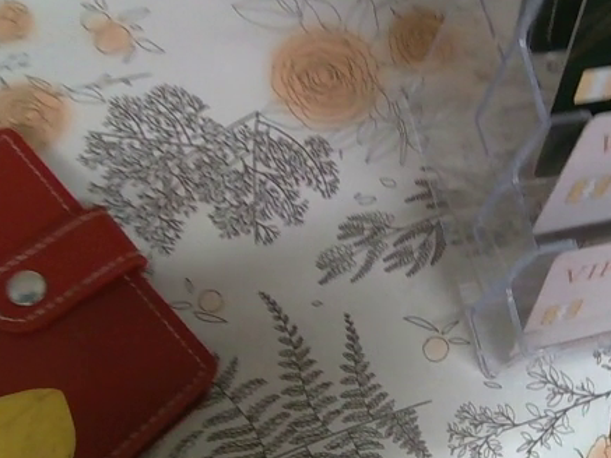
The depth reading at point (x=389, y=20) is 0.208 m.
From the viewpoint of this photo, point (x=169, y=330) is 0.160 m away.
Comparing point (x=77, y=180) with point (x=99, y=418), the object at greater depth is point (x=77, y=180).
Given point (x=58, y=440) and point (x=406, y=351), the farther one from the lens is point (x=406, y=351).
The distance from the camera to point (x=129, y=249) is 0.161 m.
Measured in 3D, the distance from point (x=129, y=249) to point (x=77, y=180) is 0.039 m.
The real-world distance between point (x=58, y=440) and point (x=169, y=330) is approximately 0.067 m.
